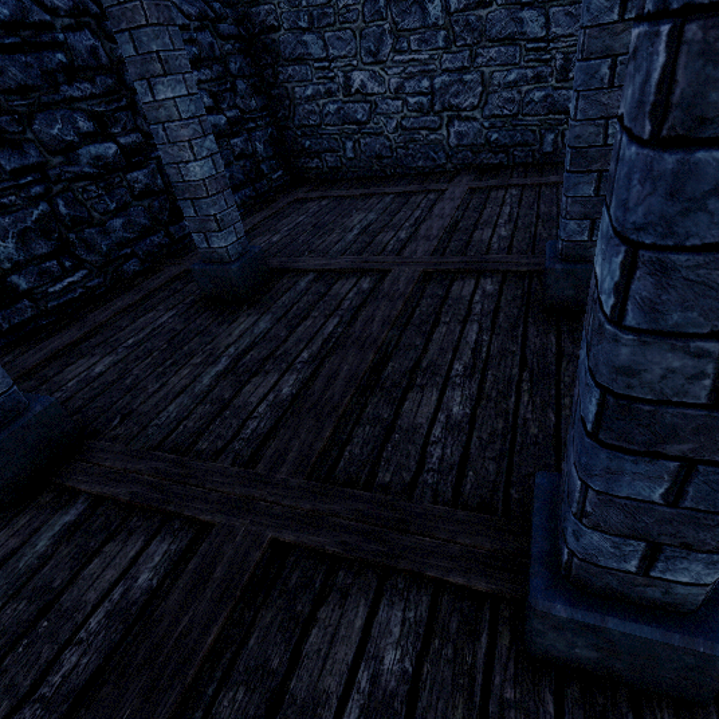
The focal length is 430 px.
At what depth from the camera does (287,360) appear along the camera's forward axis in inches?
131

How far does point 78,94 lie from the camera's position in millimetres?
4821

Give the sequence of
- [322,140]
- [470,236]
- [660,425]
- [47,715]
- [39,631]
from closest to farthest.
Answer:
[660,425] < [47,715] < [39,631] < [470,236] < [322,140]

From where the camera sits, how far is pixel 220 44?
6.80 meters

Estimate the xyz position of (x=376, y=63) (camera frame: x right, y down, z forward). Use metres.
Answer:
(0.29, -4.94, 7.16)

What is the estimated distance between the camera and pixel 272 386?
3091 mm

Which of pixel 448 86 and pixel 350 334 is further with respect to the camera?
pixel 448 86

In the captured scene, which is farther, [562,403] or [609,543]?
[562,403]

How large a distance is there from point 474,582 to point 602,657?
1.61 feet

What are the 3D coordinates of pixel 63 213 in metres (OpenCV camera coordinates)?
(-3.13, -1.54, 4.67)

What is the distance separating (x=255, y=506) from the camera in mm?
2184

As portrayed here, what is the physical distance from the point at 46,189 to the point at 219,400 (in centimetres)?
335

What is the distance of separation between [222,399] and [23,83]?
3.96 meters

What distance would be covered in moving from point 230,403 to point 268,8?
7548mm

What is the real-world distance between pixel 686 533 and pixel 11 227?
5477 millimetres

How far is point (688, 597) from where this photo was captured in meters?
1.12

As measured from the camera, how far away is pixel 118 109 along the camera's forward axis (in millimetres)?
5335

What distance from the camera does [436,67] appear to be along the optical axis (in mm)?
6884

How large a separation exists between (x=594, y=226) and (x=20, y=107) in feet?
17.5

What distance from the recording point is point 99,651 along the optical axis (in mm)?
1767

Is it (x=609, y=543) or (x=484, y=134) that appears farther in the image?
(x=484, y=134)

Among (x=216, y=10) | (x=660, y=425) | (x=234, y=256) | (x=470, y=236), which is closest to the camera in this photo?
(x=660, y=425)

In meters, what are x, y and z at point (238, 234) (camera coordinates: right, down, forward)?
(-1.18, -1.23, 4.25)
